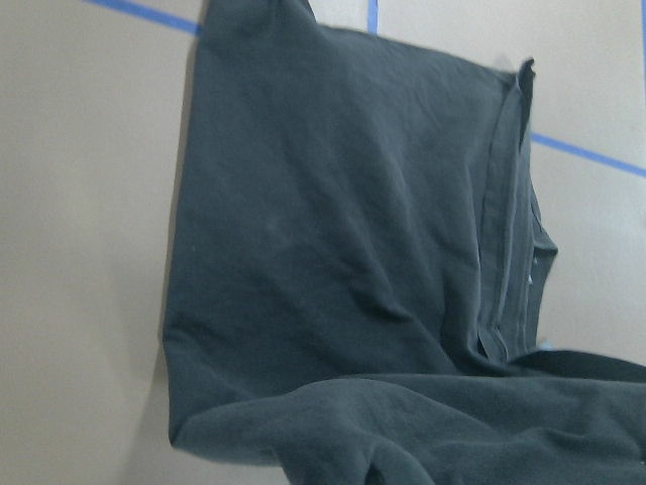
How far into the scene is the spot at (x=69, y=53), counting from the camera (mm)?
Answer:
317 millimeters from the camera.
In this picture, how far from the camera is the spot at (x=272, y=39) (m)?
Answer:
The camera is 0.370 meters from the spot at (x=272, y=39).
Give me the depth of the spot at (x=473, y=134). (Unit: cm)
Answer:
42.5 centimeters.
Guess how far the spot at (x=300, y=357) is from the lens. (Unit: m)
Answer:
About 0.349 meters from the camera.
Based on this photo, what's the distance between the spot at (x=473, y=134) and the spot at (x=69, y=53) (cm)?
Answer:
Around 32.8 centimeters.
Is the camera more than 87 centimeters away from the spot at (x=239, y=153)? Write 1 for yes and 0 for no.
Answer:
0
